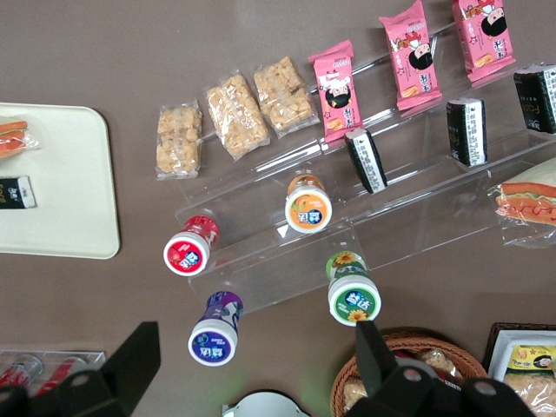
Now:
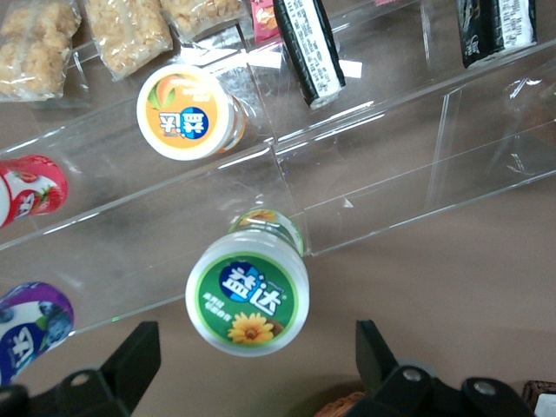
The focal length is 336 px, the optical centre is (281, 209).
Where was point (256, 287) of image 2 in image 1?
[360, 299]
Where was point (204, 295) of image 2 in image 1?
[338, 304]
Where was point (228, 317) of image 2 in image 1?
[347, 311]
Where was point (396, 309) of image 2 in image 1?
[410, 284]
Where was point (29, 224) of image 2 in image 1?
hidden
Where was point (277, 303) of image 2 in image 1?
[368, 305]
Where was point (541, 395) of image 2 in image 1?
[500, 331]
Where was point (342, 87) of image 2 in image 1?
[385, 187]
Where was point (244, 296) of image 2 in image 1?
[355, 303]
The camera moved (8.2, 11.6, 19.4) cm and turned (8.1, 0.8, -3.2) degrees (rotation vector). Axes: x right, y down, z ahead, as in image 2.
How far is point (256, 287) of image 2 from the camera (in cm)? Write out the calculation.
Match in image 1: (360, 299)
Lens distortion: small
Corrected for the turn = (360, 299) rotated by (-8.1, -0.8, 3.2) degrees = (352, 356)
Parallax in x = 352 - 256 = 96 px
Pixels from centre = 352 - 281 = 71 px
Depth = (focal length × move right - pixels from centre × move ahead) / parallax = (336 × 8.2 - 71 × 19.4) / 96 = (2755.2 - 1377.4) / 96 = 1377.8 / 96 = 14.4 cm
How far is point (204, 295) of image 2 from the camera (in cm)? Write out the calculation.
Match in image 1: (338, 304)
Lens distortion: small
Corrected for the turn = (338, 304) rotated by (-8.1, -0.8, 3.2) degrees = (329, 361)
Parallax in x = 329 - 204 = 125 px
Pixels from centre = 329 - 281 = 48 px
Depth = (focal length × move right - pixels from centre × move ahead) / parallax = (336 × 8.2 - 48 × 19.4) / 125 = (2755.2 - 931.2) / 125 = 1824 / 125 = 14.6 cm
